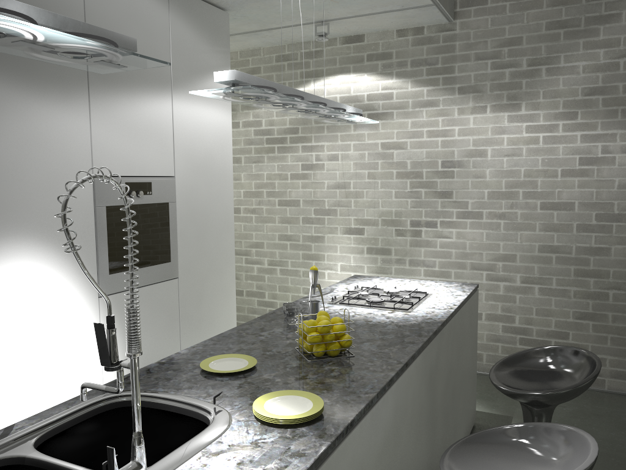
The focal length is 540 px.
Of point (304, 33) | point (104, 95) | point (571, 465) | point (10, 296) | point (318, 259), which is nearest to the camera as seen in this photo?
point (571, 465)

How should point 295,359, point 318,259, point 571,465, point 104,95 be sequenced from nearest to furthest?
1. point 571,465
2. point 295,359
3. point 104,95
4. point 318,259

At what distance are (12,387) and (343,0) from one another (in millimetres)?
3278

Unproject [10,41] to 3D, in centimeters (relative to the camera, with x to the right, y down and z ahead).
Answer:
(-75, -48, 135)

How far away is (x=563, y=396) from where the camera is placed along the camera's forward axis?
2150 mm

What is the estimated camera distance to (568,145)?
4.25 m

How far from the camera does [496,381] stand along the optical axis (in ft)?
7.70

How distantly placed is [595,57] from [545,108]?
0.49 m

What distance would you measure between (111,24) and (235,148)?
2487 mm

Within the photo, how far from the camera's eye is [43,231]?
110 inches

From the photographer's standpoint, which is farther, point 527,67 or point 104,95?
point 527,67

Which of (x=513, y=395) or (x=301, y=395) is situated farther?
(x=513, y=395)

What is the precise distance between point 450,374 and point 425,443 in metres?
0.56

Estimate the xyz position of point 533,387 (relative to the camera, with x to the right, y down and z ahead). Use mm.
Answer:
(936, 646, 2295)

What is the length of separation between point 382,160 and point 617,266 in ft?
6.82

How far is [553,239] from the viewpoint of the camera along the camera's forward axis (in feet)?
14.3

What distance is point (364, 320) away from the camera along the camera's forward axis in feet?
8.96

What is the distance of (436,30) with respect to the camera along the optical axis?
4606 mm

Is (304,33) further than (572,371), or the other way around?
(304,33)

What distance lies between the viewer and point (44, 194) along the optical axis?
2.80m

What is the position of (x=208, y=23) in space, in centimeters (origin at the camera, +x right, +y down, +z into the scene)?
(-77, -155, 397)

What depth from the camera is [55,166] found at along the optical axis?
285 centimetres

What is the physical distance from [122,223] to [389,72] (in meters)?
2.76
